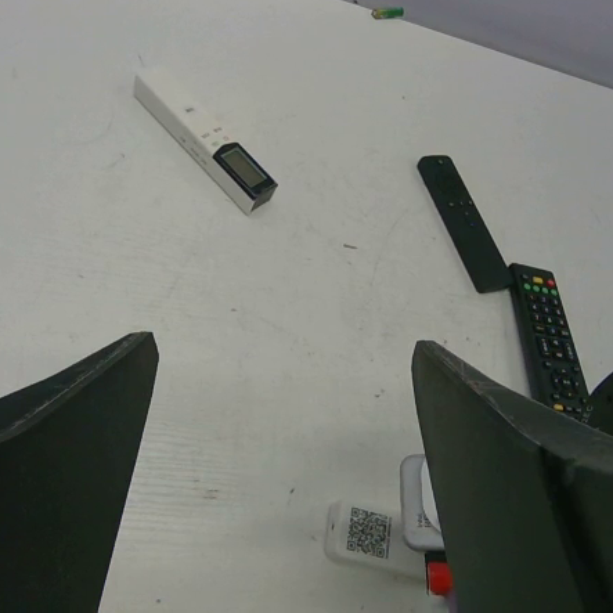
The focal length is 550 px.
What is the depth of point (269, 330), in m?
0.41
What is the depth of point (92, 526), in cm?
10.8
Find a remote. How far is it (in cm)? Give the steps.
Position in the image: (483, 260)
Endpoints: (430, 156), (497, 290)
Apparent size = √((497 - 430)² + (290 - 156)²) = 150 px
Real size ≈ 14.9 cm
Distance from the camera = focal length × real size / apparent size = 550 × 14.9 / 150 = 54.6 cm
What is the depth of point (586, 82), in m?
0.74
